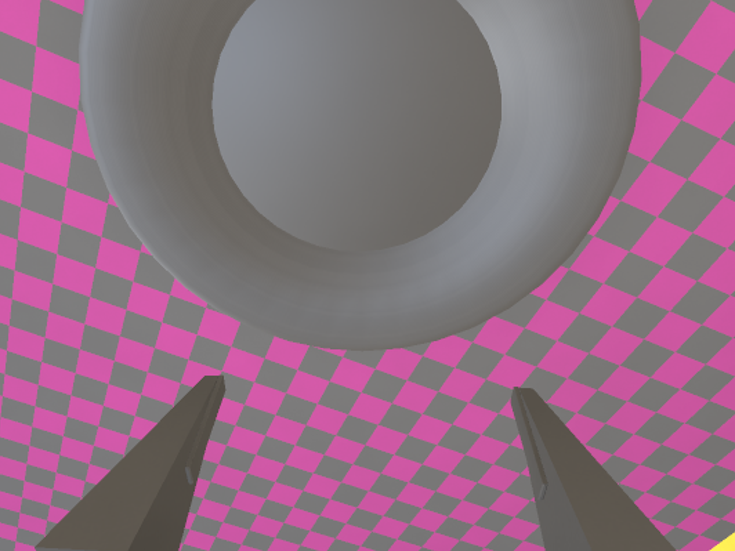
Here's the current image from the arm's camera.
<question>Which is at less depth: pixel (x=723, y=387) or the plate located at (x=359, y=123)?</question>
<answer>The plate located at (x=359, y=123).</answer>
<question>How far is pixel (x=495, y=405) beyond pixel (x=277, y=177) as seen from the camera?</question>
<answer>6.3cm.</answer>
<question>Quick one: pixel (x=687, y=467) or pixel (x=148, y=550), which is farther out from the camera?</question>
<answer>Pixel (x=687, y=467).</answer>
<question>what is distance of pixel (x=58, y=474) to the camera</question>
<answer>30.2cm.</answer>
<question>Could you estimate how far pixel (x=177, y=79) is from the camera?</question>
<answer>17.8cm.</answer>
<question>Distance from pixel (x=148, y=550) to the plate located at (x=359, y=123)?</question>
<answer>14.5cm.</answer>
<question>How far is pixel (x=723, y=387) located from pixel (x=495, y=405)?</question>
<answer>10.4cm.</answer>
